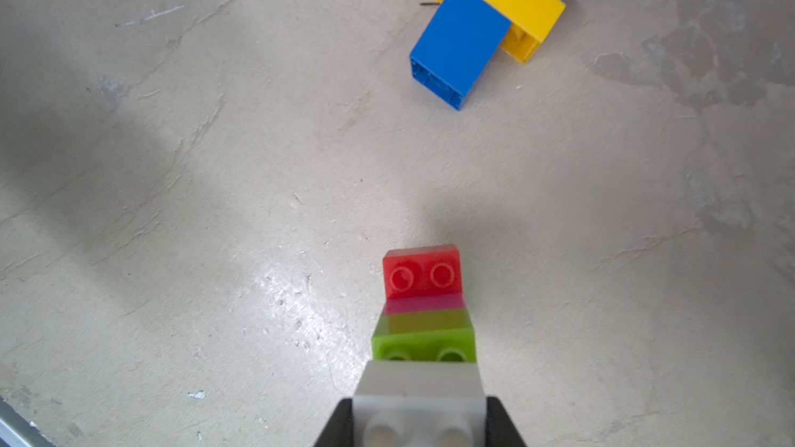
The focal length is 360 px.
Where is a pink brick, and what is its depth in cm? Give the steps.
Pixel: (428, 303)
Opposite edges: (384, 307), (463, 300)
Size in the image = √((463 - 384)² + (307 - 300)²) = 79 px
Actual size ≈ 3.4 cm
Depth = focal length · actual size / size in the image = 360 · 3.4 / 79 = 15.5 cm
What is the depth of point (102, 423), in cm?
21.4
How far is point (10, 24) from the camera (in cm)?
20.0
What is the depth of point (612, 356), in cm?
20.7
